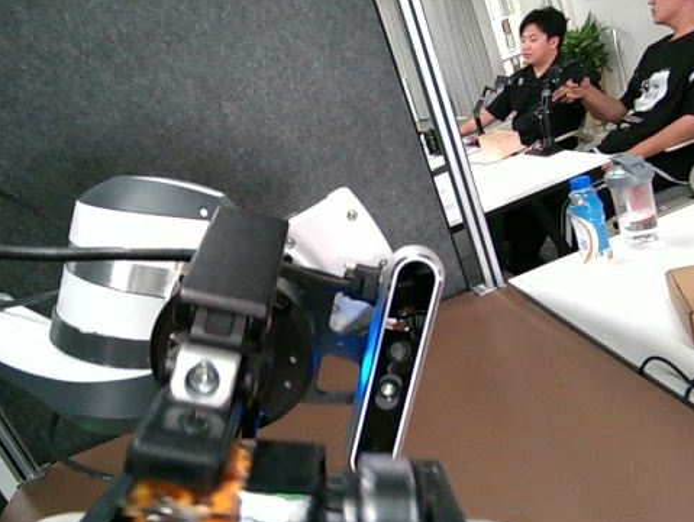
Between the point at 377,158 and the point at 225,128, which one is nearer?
the point at 225,128

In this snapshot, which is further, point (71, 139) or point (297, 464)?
point (71, 139)

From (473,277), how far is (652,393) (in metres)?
0.590

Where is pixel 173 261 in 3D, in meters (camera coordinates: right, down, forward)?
(-0.086, 0.000, 0.276)

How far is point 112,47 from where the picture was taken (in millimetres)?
1139

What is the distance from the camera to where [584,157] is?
220.9cm

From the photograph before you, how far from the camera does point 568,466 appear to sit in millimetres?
743

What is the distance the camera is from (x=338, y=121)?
1.267m

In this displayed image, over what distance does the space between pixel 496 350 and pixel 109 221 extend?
0.902 meters

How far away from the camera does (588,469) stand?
0.726m

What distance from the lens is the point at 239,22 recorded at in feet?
3.905

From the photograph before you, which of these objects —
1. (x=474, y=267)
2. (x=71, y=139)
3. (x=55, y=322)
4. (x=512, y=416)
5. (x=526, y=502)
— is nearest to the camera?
(x=55, y=322)

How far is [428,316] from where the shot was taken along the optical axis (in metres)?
0.220

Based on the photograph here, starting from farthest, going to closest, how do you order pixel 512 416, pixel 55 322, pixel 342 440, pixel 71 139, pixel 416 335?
pixel 71 139, pixel 342 440, pixel 512 416, pixel 55 322, pixel 416 335

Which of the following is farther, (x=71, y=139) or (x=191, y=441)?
(x=71, y=139)

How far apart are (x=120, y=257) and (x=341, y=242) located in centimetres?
10.6

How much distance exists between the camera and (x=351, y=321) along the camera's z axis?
0.800 feet

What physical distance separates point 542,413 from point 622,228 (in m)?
0.636

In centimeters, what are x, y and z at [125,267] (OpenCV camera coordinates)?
(-11.9, 0.4, 29.7)

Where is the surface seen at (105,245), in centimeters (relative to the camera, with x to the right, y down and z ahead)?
(-12.9, -0.8, 29.4)

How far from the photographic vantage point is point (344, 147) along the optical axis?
128.0 cm

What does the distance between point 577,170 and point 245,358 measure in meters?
2.150

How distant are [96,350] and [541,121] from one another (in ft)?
8.091
